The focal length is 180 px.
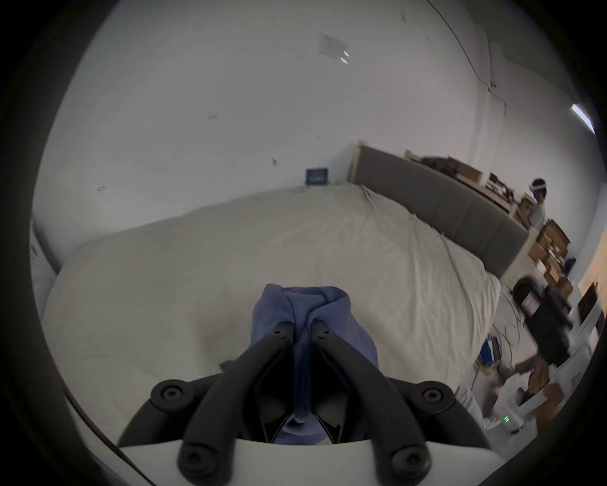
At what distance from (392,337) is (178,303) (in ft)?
1.932

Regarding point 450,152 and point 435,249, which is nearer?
point 435,249

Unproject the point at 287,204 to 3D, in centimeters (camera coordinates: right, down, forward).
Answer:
(-8.4, -20.3, 91.8)

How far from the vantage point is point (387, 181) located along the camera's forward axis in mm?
952

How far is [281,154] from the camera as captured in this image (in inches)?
37.19

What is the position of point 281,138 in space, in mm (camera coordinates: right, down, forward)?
(-127, -587, 887)

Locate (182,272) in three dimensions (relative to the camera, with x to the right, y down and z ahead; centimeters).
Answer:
(-39.7, 9.6, 49.7)

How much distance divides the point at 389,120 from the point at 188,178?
155.4 cm

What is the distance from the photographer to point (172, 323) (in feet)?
1.164

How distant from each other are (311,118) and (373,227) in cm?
73.3

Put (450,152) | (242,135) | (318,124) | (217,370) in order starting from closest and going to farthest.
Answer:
(217,370), (242,135), (318,124), (450,152)

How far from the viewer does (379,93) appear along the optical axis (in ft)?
3.211

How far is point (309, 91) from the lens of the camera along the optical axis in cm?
78.5

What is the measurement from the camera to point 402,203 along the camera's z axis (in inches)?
35.23

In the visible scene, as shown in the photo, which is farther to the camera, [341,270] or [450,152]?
[450,152]

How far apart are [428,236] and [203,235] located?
1.032 m

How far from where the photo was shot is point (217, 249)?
1.984 ft

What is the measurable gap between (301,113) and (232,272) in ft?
3.016

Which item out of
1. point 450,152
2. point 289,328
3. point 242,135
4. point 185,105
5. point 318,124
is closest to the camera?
point 289,328

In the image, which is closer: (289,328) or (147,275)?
(289,328)

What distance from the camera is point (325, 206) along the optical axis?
3.018 feet

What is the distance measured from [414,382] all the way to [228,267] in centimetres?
62.3

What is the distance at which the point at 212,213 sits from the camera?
0.810 m
